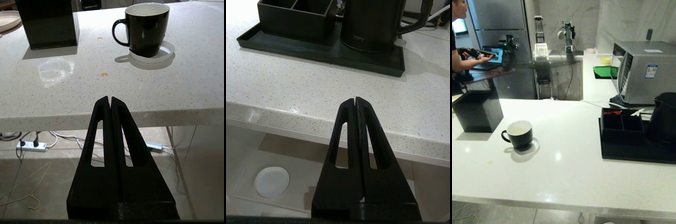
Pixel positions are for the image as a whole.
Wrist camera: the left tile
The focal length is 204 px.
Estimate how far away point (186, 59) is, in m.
0.432
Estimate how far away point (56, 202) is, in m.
1.140
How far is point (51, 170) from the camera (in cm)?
128.2
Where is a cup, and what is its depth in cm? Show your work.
Location: (146, 28)
Edge pixels: (116, 21), (165, 33)
Apparent size = √((165 − 116)² + (33 − 21)²) = 50 px
Real size ≈ 10.8 cm
Distance = focal length × real size / apparent size = 204 × 10.8 / 50 = 44.1 cm
